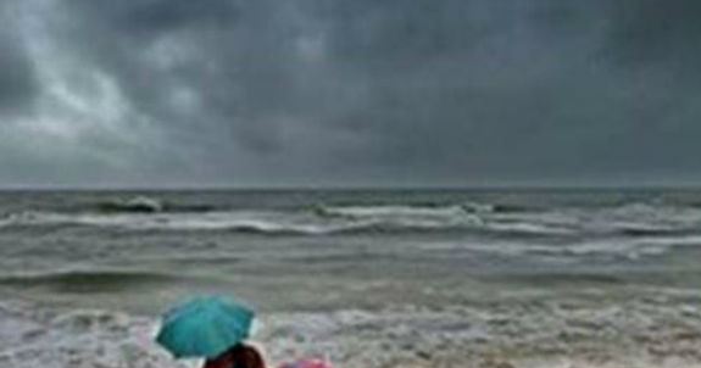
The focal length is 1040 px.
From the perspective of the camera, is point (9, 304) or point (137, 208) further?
point (137, 208)

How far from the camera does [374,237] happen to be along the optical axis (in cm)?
3839

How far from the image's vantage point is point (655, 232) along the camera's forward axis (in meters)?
42.4

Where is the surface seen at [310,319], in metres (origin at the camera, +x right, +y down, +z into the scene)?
(-0.60, 2.00, 15.33)

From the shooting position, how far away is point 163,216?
189 ft

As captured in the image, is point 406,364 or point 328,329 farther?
point 328,329

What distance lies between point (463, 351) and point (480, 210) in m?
54.5

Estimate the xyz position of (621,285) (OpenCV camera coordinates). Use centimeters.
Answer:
(508, 195, 2065)

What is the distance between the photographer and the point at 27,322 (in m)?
14.7

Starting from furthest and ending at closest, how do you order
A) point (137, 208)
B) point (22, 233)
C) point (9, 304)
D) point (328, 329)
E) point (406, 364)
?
point (137, 208) > point (22, 233) > point (9, 304) > point (328, 329) > point (406, 364)

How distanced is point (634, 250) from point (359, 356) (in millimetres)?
21422

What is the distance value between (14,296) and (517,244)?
66.0 ft

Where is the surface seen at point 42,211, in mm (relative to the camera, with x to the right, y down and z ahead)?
(-19522, 1719, 64260)

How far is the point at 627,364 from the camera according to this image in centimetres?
1188

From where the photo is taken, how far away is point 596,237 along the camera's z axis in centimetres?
3925

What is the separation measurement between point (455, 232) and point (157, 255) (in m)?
16.0

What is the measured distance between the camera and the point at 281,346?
13.1 meters

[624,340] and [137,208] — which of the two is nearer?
[624,340]

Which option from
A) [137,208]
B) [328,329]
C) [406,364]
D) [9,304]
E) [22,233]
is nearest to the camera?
[406,364]

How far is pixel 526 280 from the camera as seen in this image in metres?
21.7

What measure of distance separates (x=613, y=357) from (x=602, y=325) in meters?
2.54

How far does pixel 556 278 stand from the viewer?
22.3m

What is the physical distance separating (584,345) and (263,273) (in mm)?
11353
